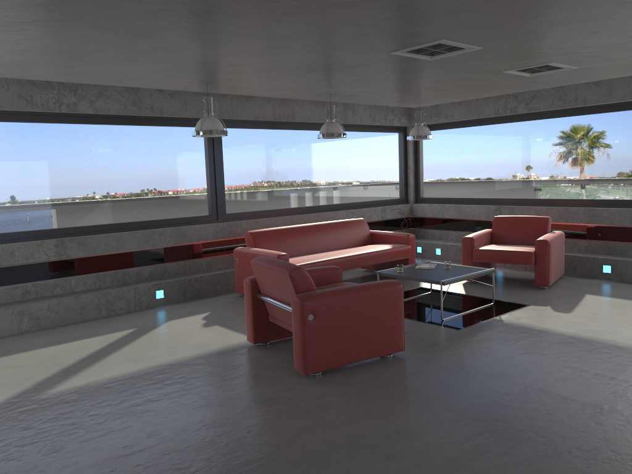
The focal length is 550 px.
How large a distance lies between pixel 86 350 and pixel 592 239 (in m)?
7.00

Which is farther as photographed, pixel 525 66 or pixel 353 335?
pixel 525 66

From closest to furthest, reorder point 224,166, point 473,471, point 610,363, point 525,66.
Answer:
point 473,471 → point 610,363 → point 525,66 → point 224,166

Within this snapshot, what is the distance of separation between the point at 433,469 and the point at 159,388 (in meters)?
2.28

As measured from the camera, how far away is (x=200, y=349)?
522 centimetres

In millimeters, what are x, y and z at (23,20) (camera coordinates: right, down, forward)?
(-1823, -1349, 3413)

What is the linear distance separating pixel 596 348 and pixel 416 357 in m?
1.60

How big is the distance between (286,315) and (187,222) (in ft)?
11.2

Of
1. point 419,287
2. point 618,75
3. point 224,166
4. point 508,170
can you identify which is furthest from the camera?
point 508,170

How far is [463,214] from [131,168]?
18.7ft

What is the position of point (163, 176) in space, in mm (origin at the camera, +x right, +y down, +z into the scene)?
(-2086, -825, 7504)

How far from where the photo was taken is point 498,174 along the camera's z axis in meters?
9.39

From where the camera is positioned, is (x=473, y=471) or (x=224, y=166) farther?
(x=224, y=166)

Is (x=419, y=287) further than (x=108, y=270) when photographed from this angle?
Yes

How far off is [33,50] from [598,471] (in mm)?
4714

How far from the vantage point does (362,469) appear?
3.01m

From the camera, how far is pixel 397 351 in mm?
4779

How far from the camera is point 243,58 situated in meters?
4.75

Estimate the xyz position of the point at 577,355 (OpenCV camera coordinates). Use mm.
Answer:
(2225, 1011, 4660)

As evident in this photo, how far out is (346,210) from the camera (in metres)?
9.65

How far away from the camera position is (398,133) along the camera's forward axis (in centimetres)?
1052

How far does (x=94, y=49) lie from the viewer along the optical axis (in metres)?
4.23

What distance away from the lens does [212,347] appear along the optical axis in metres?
5.28
